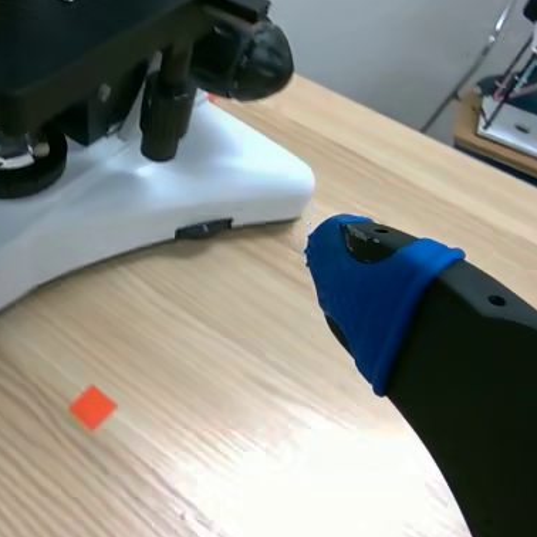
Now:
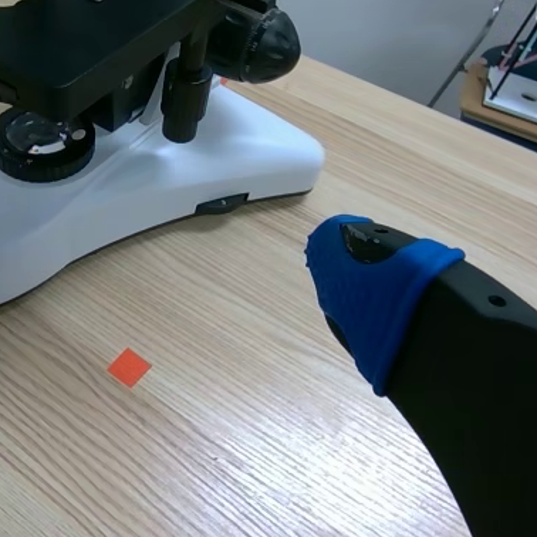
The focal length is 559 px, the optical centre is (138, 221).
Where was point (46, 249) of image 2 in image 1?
[6, 273]
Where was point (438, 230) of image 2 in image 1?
hidden
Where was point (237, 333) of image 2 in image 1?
[214, 372]
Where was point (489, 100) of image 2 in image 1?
[482, 129]
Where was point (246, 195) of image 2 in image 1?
[230, 220]
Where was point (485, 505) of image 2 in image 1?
on the gripper
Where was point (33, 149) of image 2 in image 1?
out of view
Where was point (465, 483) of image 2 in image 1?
on the gripper
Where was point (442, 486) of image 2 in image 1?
out of view
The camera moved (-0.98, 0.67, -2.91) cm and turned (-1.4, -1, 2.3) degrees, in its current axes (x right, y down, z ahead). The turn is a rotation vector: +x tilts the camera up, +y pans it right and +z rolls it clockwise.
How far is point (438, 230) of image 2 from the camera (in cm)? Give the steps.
Same point in image 1: hidden, so can't triangulate
Depth ≈ 42.6 cm
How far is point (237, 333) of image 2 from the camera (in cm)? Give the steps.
Same point in image 1: (214, 372)
Lens distortion: small
Without the rotation = (214, 372) rotated by (1.4, 1, -2.3) degrees = (229, 354)
Disparity in y = 354 - 333 = 21 px
Pixels from centre = 354 - 221 = 133 px
Depth = (focal length * move down - pixels from centre * move ahead) / disparity = (559 * 0.67 - 133 * (-2.91)) / 21 = (374.53 - (-387.03)) / 21 = 761.56 / 21 = 36.3 cm
